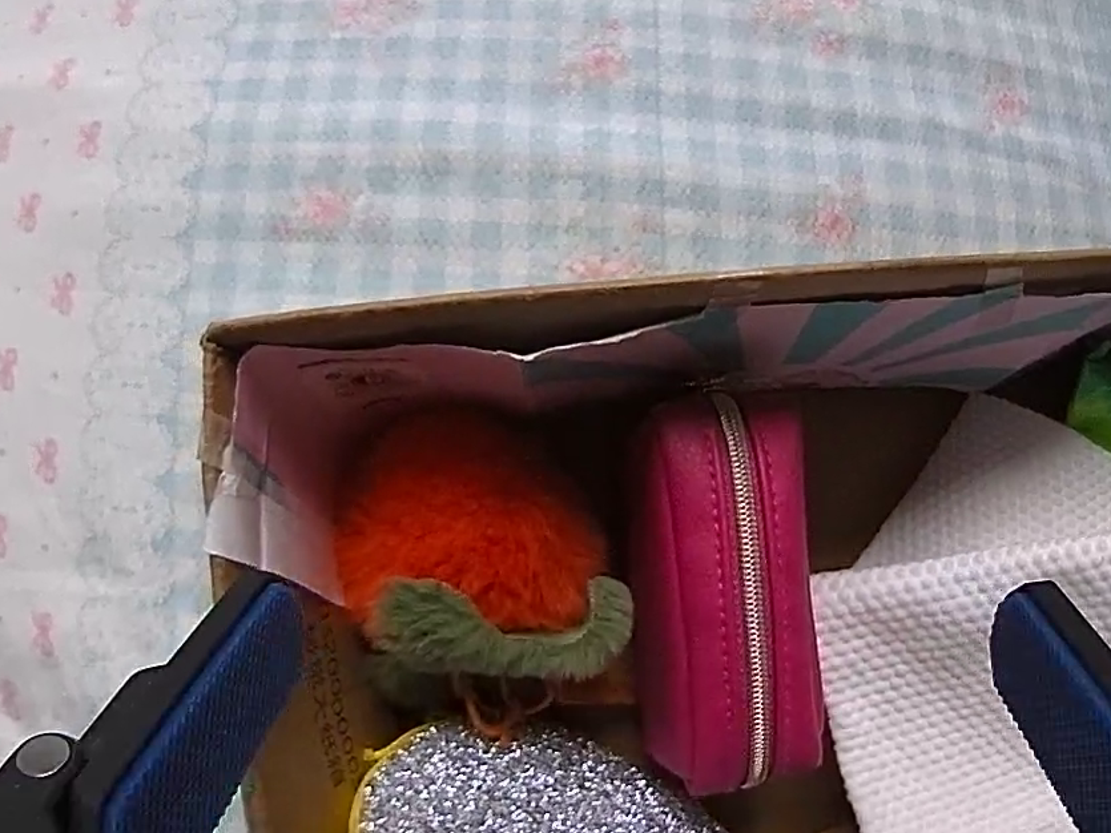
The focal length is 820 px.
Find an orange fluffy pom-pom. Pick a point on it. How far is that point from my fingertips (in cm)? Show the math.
Where the fingertips would meet: at (651, 571), depth ≈ 13.1 cm
Orange fluffy pom-pom: at (454, 494), depth ≈ 19.2 cm
Ahead = object depth - fingertip depth = 19.2 - 13.1 = 6.1 cm
Right of the fingertips ≈ -4.8 cm
Down from the fingertips ≈ -0.2 cm
Distance = √(ahead² + right² + down²) = √(6.1² + (-4.8)² + (-0.2)²) = 7.8 cm
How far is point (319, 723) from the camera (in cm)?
16.9
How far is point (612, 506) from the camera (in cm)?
23.9
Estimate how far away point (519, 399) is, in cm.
21.1
